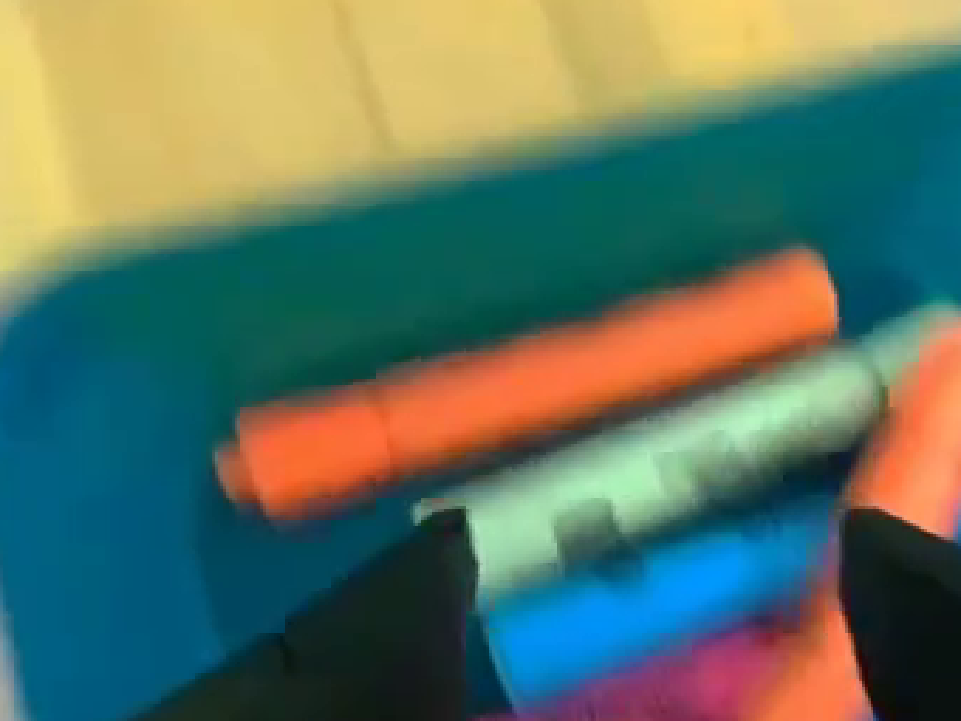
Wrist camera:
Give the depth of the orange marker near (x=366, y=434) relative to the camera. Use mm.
160
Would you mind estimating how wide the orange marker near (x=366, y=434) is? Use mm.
18
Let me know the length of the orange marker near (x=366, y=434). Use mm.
119
